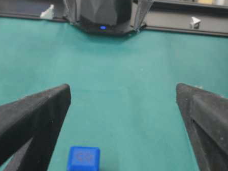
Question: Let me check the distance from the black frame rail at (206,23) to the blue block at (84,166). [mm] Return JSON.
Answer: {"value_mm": 554}

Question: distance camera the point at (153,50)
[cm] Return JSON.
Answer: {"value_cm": 70.3}

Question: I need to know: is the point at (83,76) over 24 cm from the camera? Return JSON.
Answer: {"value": true}

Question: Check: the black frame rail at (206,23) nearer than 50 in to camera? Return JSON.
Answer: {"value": true}

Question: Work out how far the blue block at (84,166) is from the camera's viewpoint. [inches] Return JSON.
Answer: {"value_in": 15.9}

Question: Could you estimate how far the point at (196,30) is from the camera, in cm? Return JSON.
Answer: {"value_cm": 77.5}

